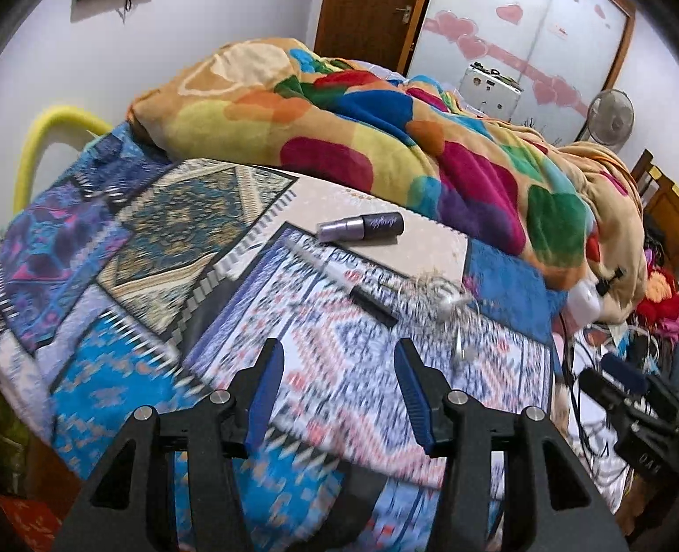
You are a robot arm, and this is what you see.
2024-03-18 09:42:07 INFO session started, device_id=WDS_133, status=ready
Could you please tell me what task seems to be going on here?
Picking up small items from a bed
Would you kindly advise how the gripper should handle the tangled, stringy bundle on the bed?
Grasp it gently and lift it slowly so that its loose strands don't snag or tangle further.
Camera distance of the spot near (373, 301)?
0.225m
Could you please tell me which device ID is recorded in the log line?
WDS_133
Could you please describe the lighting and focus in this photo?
The room is fairly evenly lit, but the image looks somewhat soft, with blurring in parts of the patterned cloth.
